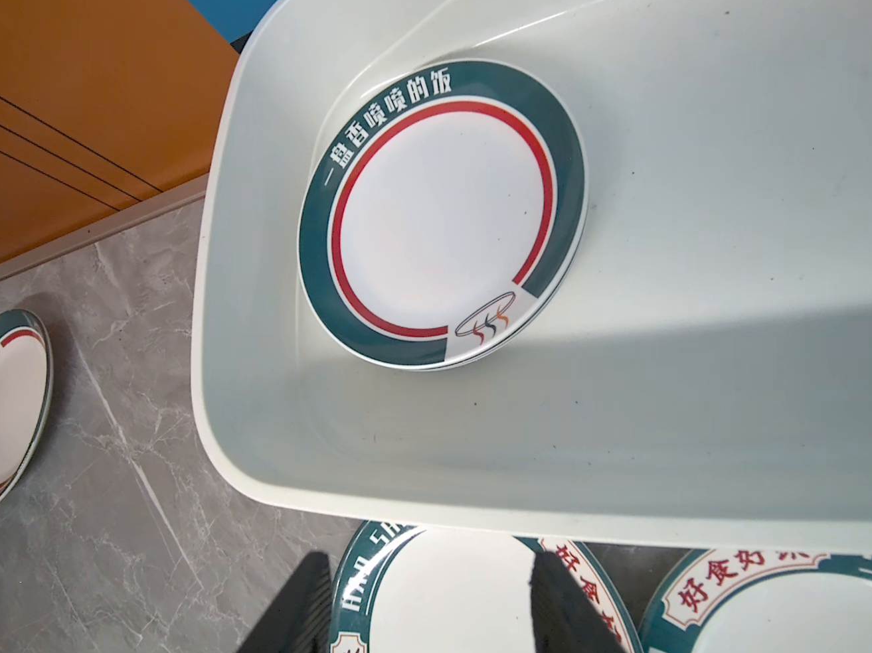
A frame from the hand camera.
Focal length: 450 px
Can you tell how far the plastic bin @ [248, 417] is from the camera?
It's about 10.6 inches away.
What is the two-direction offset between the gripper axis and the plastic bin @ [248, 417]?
It's 4.2 inches left and 3.3 inches down in the gripper's frame.
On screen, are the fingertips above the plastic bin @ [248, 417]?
No.
